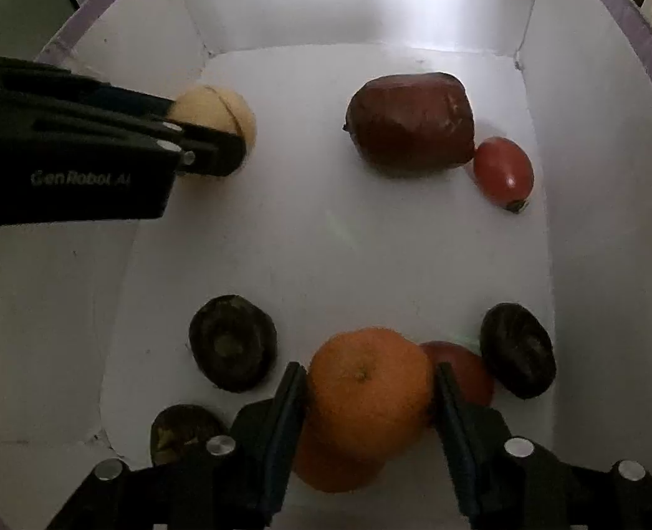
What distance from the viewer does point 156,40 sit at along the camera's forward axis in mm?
199

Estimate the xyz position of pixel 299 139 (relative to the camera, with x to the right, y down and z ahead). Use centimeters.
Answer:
(-1.6, -7.3, 21.6)

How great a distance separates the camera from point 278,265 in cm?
19.0

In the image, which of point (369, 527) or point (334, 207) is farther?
point (334, 207)

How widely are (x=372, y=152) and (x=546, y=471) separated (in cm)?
15.3

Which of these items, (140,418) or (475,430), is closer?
(475,430)

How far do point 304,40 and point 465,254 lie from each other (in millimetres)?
191

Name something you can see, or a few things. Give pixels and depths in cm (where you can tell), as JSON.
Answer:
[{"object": "round orange tangerine", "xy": [369, 390], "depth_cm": 9.4}, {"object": "small red cherry tomato", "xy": [502, 172], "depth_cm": 16.6}, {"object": "large dark-red oblong fruit", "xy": [412, 125], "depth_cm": 16.0}, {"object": "red fruit", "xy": [465, 368]}]

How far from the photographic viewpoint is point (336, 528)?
0.136 metres

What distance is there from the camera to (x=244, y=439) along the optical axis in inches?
3.23

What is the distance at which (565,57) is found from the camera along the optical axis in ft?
0.485

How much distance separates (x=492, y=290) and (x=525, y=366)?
1.81 inches

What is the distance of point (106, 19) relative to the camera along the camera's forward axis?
155 millimetres

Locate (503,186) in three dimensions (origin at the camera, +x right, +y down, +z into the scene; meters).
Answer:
(0.084, -0.038, 0.167)

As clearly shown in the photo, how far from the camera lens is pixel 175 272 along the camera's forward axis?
0.198 metres

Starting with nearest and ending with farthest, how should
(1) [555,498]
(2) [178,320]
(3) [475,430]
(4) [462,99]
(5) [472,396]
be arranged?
1. (1) [555,498]
2. (3) [475,430]
3. (5) [472,396]
4. (4) [462,99]
5. (2) [178,320]

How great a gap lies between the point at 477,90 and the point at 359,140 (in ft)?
0.326

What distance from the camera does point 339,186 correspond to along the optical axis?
200 millimetres
